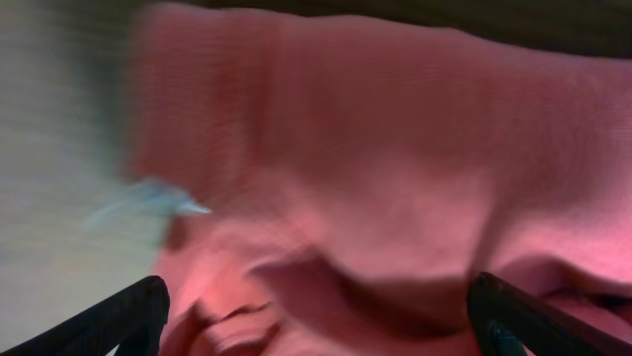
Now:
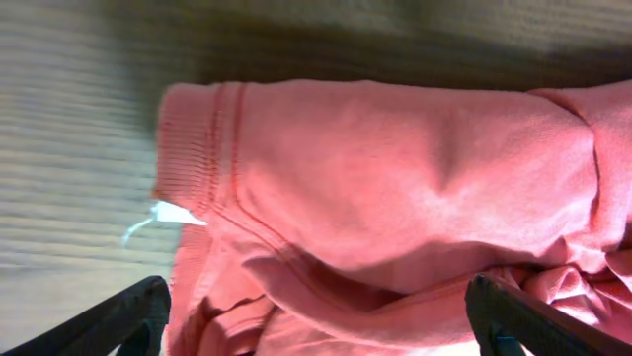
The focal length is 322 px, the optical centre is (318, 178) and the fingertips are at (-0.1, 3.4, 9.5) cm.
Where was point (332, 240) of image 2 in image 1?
[374, 253]
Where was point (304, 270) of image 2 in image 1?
[329, 285]
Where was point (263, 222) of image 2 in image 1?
[285, 219]
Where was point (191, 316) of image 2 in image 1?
[179, 324]
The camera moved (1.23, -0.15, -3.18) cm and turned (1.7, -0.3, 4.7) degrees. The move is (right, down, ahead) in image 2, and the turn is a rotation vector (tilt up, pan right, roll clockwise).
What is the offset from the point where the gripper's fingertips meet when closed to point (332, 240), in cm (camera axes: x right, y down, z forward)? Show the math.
In image 1: (374, 253)
Lens distortion: small
Corrected for the turn = (374, 253) rotated by (-1.7, 0.3, -4.7) degrees = (383, 258)
Disparity in x = 383 - 332 = 51 px
Pixels from centre = 383 - 318 = 65 px
Depth = (focal length * move right - pixels from centre * move ahead) / disparity = (322 * 1.23 - 65 * (-3.18)) / 51 = (396.06 - (-206.7)) / 51 = 602.76 / 51 = 11.8 cm
Right of the camera = (x - centre x) * depth / focal length = (332 - 318) * 11.8 / 322 = 0.5 cm
Down from the camera = (y - centre y) * depth / focal length = (240 - 178) * 11.8 / 322 = 2.3 cm
From the fingertips = (right, down, depth) - fingertips = (0.5, 2.3, 11.8) - (-0.1, 3.4, 9.5) = (0.6, -1.1, 2.3) cm
Is that point where the fingertips would close? no
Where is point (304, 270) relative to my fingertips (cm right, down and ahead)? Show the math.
In image 1: (329, 285)
Lens distortion: small
Corrected for the turn = (329, 285) rotated by (-1.7, 0.3, -4.7) degrees = (340, 294)
Disparity in x = 340 - 304 = 36 px
Pixels from centre = 340 - 318 = 22 px
Depth = (focal length * move right - pixels from centre * move ahead) / disparity = (322 * 1.23 - 22 * (-3.18)) / 36 = (396.06 - (-69.96)) / 36 = 466.02 / 36 = 12.9 cm
Right of the camera = (x - centre x) * depth / focal length = (304 - 318) * 12.9 / 322 = -0.6 cm
Down from the camera = (y - centre y) * depth / focal length = (270 - 178) * 12.9 / 322 = 3.7 cm
From the fingertips = (right, down, depth) - fingertips = (-0.6, 3.7, 12.9) - (-0.1, 3.4, 9.5) = (-0.5, 0.3, 3.4) cm
Is that point where the fingertips would close? no
